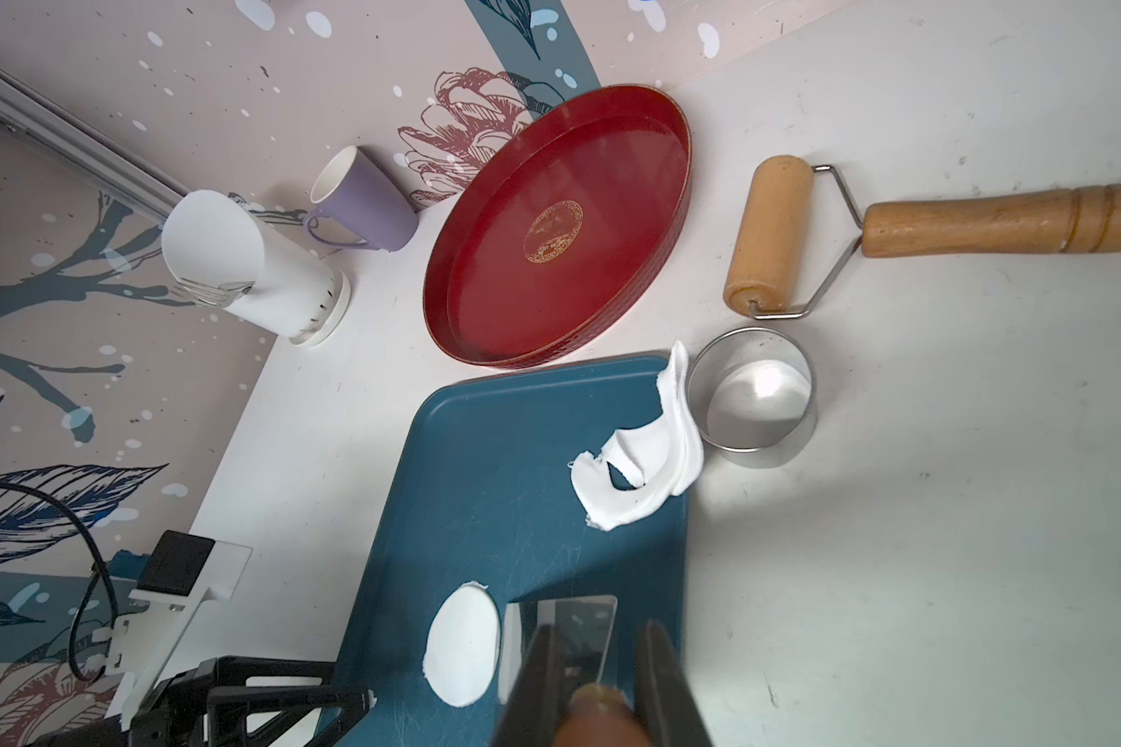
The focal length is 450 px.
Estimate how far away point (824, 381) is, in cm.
25.7
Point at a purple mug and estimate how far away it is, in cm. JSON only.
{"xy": [357, 197], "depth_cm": 53.2}
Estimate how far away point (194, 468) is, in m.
0.64
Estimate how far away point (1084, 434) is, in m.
0.19
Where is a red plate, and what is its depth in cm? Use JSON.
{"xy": [560, 233], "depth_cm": 43.6}
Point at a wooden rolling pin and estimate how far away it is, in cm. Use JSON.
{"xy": [1103, 219], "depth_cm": 20.1}
